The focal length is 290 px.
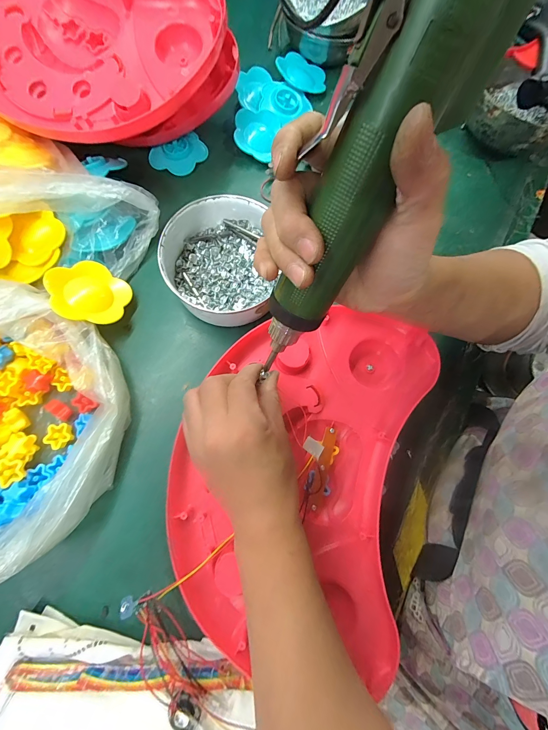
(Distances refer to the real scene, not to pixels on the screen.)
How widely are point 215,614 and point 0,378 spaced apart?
310 millimetres

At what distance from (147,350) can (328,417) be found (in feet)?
0.722

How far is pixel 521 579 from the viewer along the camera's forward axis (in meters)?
0.169

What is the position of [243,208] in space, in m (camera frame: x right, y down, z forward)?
(-0.036, -0.184, 0.345)

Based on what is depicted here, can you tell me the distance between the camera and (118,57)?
32.8 cm

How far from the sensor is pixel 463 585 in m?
0.208

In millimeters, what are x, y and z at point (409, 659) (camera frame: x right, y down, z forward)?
(134, 291, 290)

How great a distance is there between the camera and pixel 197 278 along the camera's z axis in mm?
359

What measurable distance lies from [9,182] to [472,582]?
0.510 metres

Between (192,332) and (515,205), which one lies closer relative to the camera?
(192,332)

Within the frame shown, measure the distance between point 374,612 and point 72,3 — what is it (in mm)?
706

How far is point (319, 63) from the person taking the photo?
0.457 meters

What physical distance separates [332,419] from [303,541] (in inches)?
4.73

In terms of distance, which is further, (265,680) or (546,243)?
(546,243)

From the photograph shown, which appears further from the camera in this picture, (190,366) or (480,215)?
(480,215)

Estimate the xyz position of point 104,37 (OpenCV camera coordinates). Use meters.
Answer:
(-0.198, -0.382, 0.342)

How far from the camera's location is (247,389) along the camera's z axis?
0.218 meters

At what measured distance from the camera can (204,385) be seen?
0.231 m

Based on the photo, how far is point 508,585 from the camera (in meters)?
0.173

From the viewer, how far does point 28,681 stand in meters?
0.248

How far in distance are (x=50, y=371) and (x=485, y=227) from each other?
57.7 cm

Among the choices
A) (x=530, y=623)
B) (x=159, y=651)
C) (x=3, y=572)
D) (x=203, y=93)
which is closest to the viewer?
(x=530, y=623)

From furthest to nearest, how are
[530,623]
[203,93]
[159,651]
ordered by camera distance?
[203,93]
[159,651]
[530,623]
